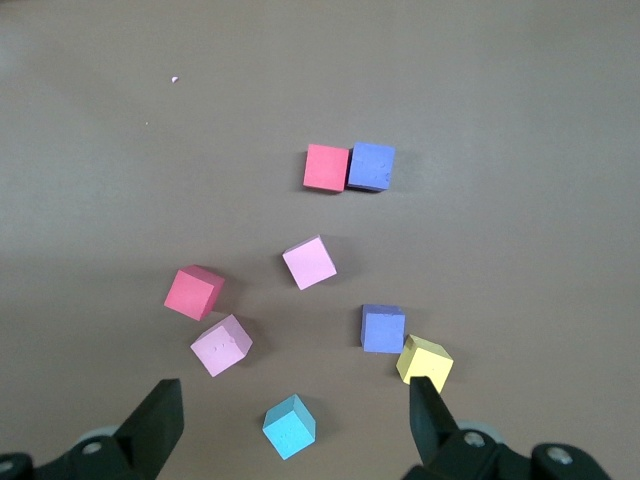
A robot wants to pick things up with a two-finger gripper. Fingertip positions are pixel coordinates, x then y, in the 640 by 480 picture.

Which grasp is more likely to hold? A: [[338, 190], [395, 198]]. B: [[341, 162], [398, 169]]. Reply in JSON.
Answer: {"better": "B", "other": "blocked"}

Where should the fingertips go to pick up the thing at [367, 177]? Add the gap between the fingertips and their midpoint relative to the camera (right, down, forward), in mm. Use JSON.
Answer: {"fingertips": [[366, 139], [373, 195]], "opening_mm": 83, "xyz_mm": [70, -110, 576]}

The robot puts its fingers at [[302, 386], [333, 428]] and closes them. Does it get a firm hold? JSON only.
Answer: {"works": false, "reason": "misses"}

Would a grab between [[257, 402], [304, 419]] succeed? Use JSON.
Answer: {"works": false, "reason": "finger_hits_object"}

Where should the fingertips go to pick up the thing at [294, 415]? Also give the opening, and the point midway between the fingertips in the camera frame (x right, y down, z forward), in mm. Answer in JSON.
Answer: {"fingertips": [[262, 420], [317, 433]], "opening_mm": 90, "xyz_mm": [-52, 300, 621]}

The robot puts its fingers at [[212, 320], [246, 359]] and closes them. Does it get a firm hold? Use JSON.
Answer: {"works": true}

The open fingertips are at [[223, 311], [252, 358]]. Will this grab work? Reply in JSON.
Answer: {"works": true}

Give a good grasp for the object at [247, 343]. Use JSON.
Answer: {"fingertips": [[202, 325], [239, 364]]}

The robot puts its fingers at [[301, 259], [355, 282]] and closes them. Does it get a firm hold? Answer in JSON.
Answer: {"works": false, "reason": "finger_hits_object"}

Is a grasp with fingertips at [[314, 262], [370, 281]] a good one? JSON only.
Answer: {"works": false, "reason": "finger_hits_object"}

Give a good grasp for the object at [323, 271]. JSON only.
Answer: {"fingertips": [[287, 272], [334, 249]]}

